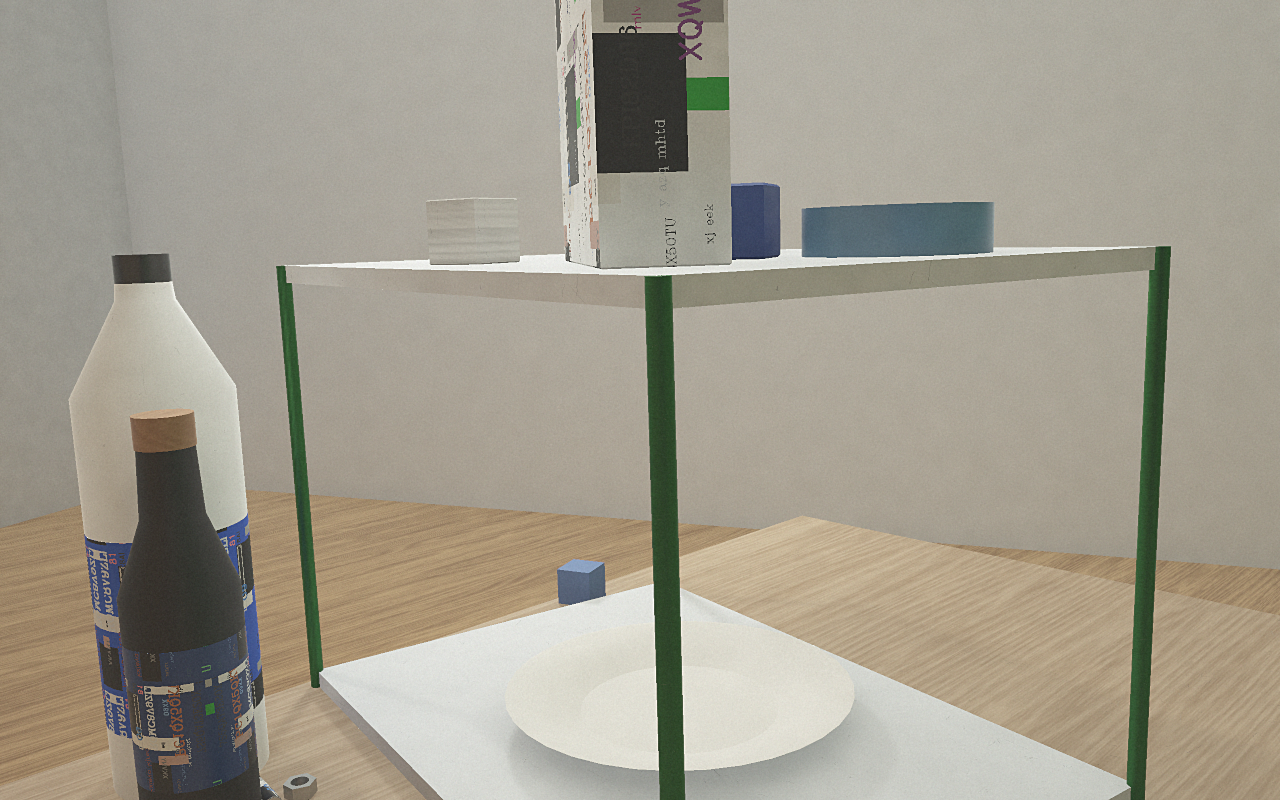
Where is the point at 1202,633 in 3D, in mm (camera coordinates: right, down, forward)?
(429, 178, 804)

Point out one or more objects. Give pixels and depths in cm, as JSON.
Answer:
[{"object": "block", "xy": [473, 231], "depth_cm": 57.7}]

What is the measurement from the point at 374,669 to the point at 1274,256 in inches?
112.32

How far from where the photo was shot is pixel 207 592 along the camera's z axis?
0.532 meters

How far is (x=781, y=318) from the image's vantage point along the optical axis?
10.958 ft

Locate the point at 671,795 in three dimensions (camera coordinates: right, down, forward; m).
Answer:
(0.011, 0.142, 0.380)

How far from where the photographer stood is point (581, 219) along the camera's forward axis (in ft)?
1.634

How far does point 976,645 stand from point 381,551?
2.798m

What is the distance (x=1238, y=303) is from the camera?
2.866 meters

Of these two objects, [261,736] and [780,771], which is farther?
[261,736]

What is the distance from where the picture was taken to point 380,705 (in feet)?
2.286

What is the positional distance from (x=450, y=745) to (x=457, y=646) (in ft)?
0.519

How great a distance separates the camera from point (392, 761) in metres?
0.641

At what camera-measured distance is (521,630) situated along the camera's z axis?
822mm

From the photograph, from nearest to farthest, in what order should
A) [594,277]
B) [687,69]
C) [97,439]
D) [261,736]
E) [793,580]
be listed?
[594,277] → [687,69] → [97,439] → [261,736] → [793,580]

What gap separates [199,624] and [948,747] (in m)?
0.421

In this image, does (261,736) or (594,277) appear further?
(261,736)

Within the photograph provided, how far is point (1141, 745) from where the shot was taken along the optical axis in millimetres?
563
